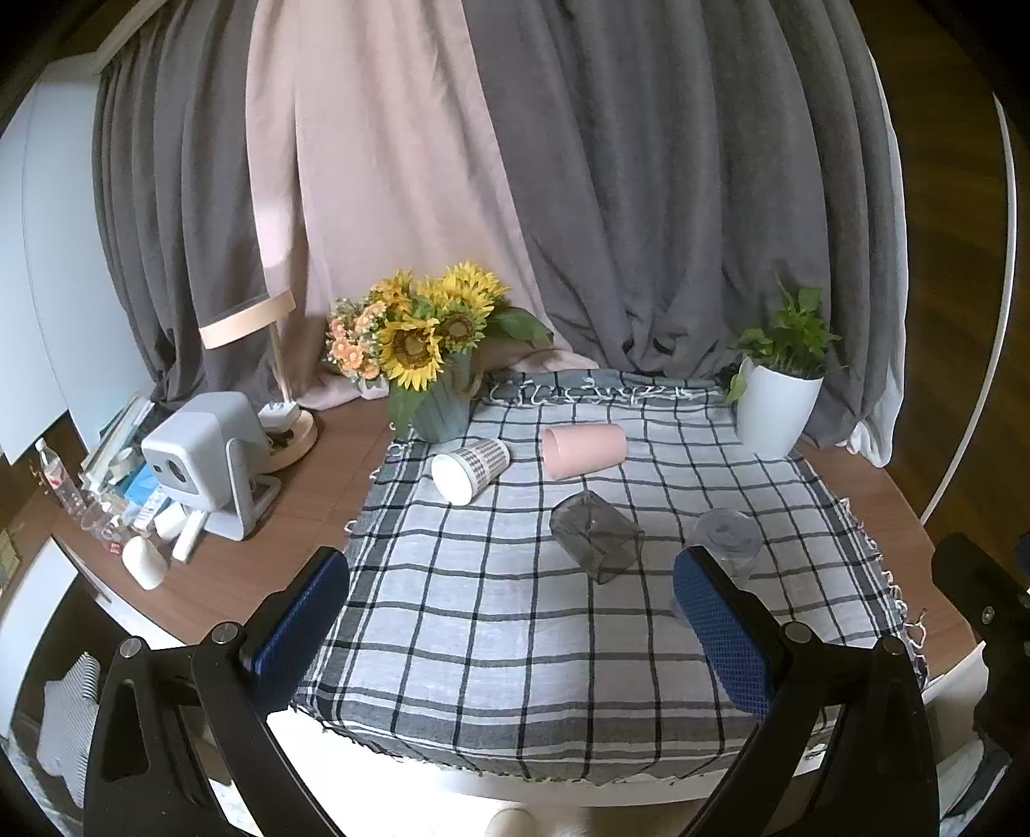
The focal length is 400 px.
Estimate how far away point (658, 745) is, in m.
0.247
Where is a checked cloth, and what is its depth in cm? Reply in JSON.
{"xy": [474, 649], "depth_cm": 35.1}
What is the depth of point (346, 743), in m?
0.274
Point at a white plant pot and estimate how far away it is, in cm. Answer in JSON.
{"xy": [774, 408], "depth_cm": 49.6}
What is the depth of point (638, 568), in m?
0.416
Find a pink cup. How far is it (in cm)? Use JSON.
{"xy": [573, 449], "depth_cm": 51.9}
